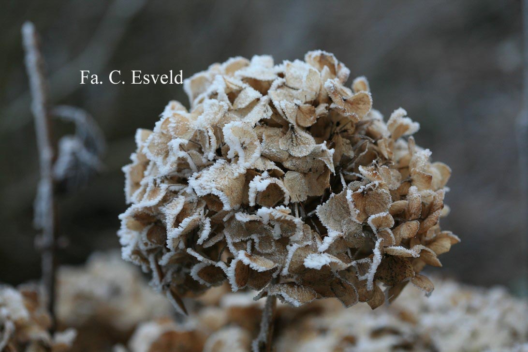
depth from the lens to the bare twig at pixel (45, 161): 38.3 cm
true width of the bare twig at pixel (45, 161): 0.7 cm
